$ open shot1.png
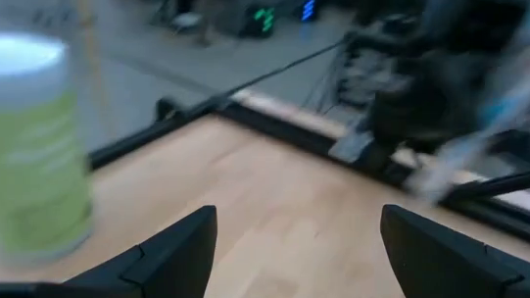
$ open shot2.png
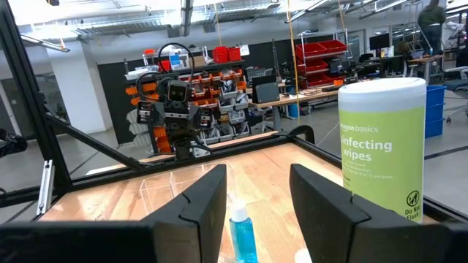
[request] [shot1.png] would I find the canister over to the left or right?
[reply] Left
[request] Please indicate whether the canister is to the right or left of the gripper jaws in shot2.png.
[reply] Right
